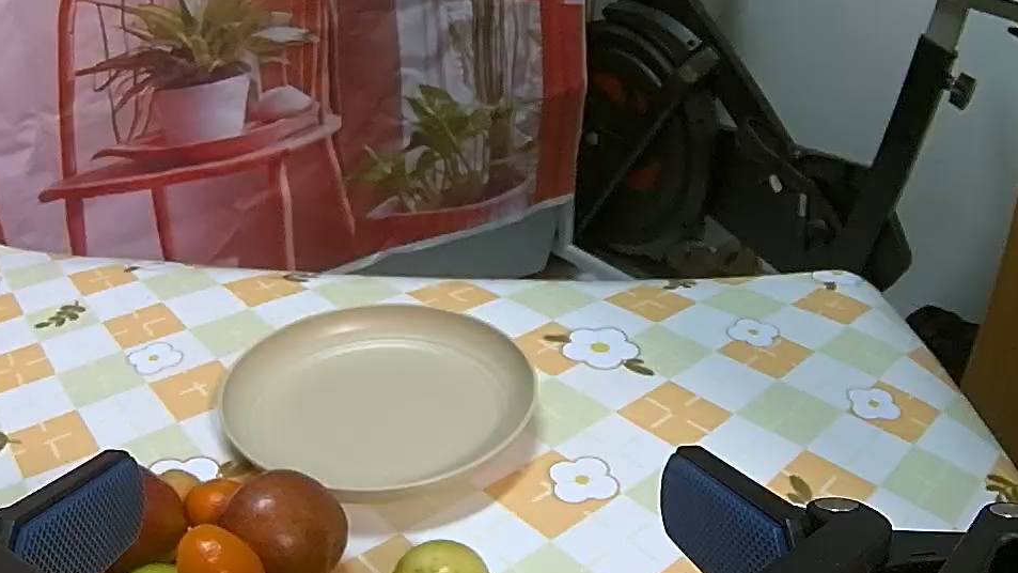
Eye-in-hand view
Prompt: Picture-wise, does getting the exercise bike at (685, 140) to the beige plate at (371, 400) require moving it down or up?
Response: Down.

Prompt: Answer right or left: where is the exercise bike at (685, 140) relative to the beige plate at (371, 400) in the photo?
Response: Right.

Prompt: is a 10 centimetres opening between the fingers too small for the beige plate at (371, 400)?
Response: Yes.

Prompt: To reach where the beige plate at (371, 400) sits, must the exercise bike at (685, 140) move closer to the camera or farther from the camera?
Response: Closer.

